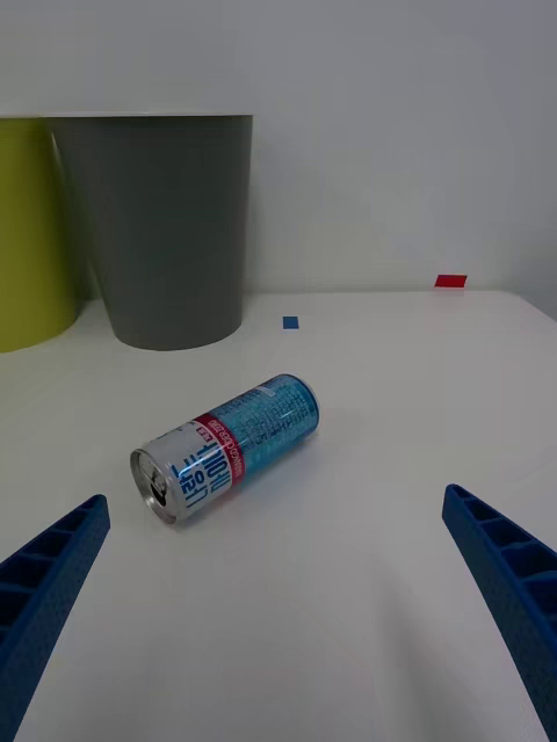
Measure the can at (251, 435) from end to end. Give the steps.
Actual size ~ 13.9 cm
Edges: (142, 493), (317, 401)
Apparent size = sqrt((317 - 142)**2 + (493 - 401)**2) = 198 px
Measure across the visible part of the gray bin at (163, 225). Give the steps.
Actual size ~ 22.7 cm
Edges: (150, 116), (152, 348)
Apparent size = sqrt((152 - 150)**2 + (348 - 116)**2) = 232 px
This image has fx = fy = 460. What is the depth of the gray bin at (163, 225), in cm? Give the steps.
Depth = focal length * actual size / apparent size = 460 * 22.7 / 232 = 45.0 cm
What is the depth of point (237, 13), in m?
0.491
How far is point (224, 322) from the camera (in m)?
0.522
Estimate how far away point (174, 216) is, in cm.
42.3
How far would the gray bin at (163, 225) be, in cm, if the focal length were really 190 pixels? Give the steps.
Depth = focal length * actual size / apparent size = 190 * 22.7 / 232 = 18.6 cm
